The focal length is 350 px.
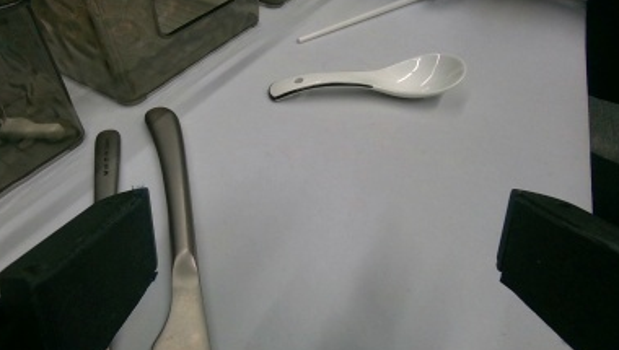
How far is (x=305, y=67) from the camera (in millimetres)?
269

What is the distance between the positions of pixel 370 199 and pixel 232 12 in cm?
18.1

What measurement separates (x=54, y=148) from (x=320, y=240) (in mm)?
148

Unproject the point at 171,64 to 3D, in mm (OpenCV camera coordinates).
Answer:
(-92, -74, 233)

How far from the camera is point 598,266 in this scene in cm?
6.5

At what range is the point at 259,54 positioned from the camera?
10.79 inches

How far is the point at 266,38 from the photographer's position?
29.1 cm

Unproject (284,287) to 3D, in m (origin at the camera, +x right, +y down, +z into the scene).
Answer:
(-0.011, 0.049, 0.153)

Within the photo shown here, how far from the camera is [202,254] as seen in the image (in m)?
0.159

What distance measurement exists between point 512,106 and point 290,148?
0.558 feet

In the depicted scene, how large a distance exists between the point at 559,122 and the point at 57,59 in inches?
13.47

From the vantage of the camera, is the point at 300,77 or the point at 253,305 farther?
the point at 300,77

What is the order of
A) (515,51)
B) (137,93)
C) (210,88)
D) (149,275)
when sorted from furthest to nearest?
(515,51), (210,88), (137,93), (149,275)

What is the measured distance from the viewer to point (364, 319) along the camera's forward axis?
148 mm

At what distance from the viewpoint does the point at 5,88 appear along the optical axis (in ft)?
0.488

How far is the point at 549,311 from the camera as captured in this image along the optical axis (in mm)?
74

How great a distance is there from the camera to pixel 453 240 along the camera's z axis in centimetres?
18.0

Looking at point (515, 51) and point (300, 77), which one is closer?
point (300, 77)

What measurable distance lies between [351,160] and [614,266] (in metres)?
0.151

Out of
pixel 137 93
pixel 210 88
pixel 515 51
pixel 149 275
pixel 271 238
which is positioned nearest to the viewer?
pixel 149 275

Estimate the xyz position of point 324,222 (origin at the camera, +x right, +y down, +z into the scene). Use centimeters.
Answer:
(0.8, 2.4, 17.9)

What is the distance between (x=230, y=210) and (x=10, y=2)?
0.127 metres

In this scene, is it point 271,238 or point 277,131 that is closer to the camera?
point 271,238
